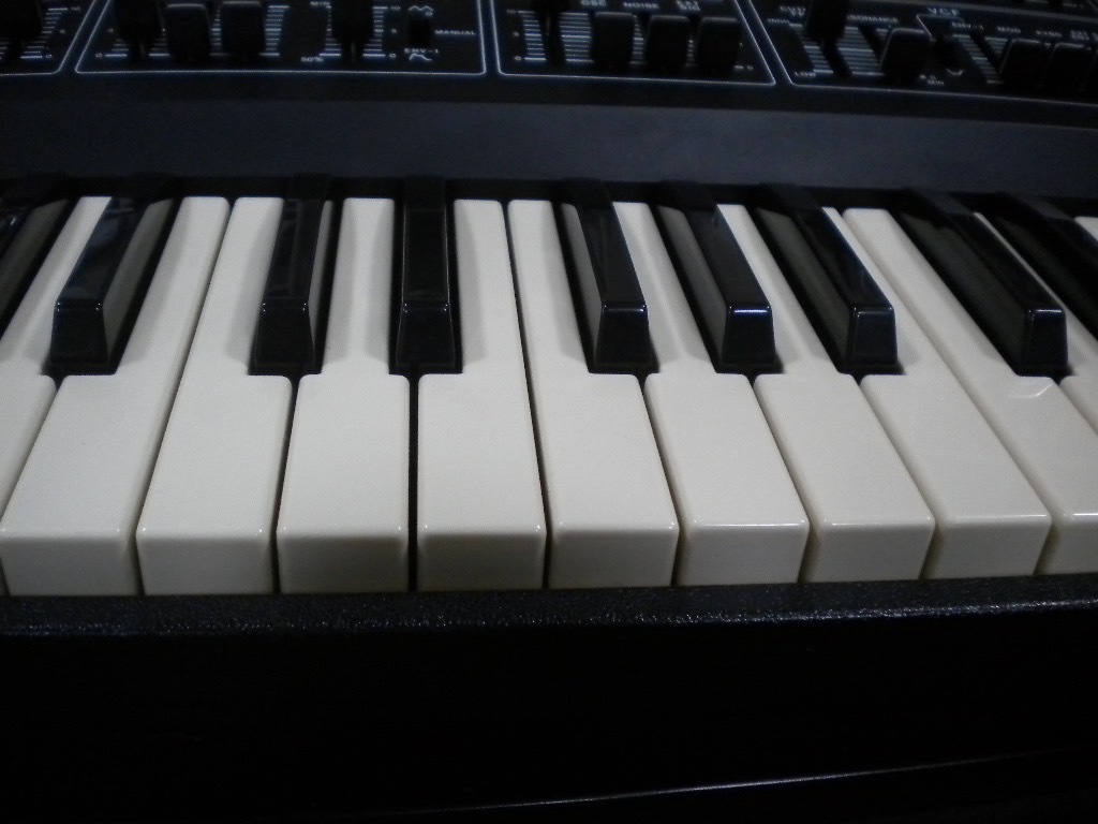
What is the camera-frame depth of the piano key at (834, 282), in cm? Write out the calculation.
Opposite edges: (779, 187), (885, 373)
Actual span across the line of sight ~ 5.2 cm
Apparent span = sqrt((885 - 779)**2 + (373 - 187)**2) = 214 px
Focal length ~ 1110 px
Depth = focal length * actual span / apparent span = 1110 * 5.2 / 214 = 27.0 cm
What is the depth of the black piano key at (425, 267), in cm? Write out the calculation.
Opposite edges: (426, 180), (425, 373)
Actual span across the line of sight ~ 4.5 cm
Apparent span = sqrt((426 - 425)**2 + (373 - 180)**2) = 193 px
Depth = focal length * actual span / apparent span = 1110 * 4.5 / 193 = 25.9 cm
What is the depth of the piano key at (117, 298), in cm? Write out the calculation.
Opposite edges: (134, 198), (66, 376)
Actual span across the line of sight ~ 4.3 cm
Apparent span = sqrt((134 - 66)**2 + (376 - 198)**2) = 191 px
Depth = focal length * actual span / apparent span = 1110 * 4.3 / 191 = 25.0 cm
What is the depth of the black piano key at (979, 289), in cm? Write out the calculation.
Opposite edges: (920, 193), (1063, 377)
Actual span across the line of sight ~ 5.8 cm
Apparent span = sqrt((1063 - 920)**2 + (377 - 193)**2) = 233 px
Depth = focal length * actual span / apparent span = 1110 * 5.8 / 233 = 27.6 cm
